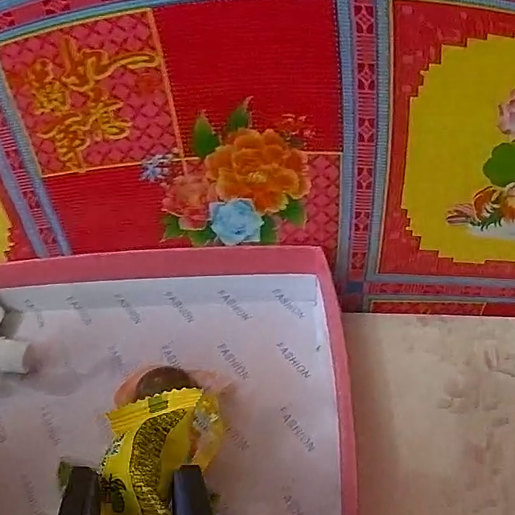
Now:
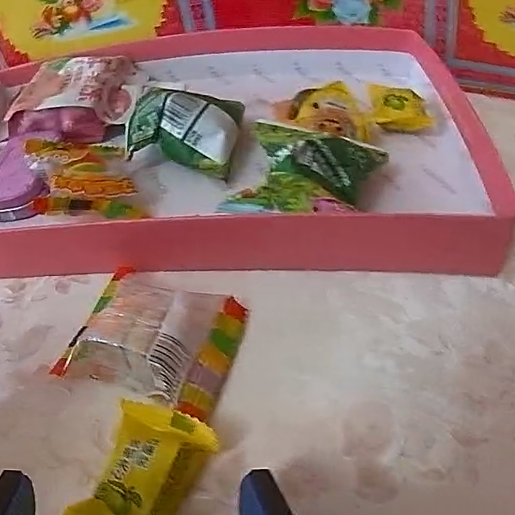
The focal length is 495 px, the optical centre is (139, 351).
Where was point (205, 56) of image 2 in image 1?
[63, 285]
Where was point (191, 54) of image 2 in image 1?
[47, 282]
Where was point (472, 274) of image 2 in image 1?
out of view
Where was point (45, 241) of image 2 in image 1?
out of view
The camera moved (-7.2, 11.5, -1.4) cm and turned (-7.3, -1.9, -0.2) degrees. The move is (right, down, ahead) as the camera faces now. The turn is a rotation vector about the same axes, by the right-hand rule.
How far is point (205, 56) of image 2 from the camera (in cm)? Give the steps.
In image 1: (63, 285)
Lens distortion: too large to triangulate
Depth ≈ 26.4 cm
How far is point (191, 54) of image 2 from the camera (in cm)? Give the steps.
In image 1: (47, 282)
Lens distortion: too large to triangulate
Depth ≈ 26.5 cm
